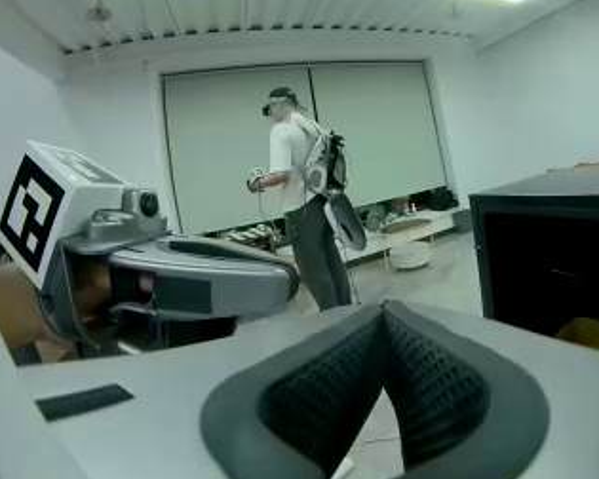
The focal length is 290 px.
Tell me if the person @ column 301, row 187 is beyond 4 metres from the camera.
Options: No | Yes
No

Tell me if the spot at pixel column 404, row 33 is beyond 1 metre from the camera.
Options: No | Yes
Yes

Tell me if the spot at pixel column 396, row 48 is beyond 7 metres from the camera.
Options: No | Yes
No

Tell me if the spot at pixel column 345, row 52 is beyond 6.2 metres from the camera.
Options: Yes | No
No

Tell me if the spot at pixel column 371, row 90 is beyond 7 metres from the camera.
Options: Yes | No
No

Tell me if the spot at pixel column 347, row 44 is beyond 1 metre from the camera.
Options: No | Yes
Yes

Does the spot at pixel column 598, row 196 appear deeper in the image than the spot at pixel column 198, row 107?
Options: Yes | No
No

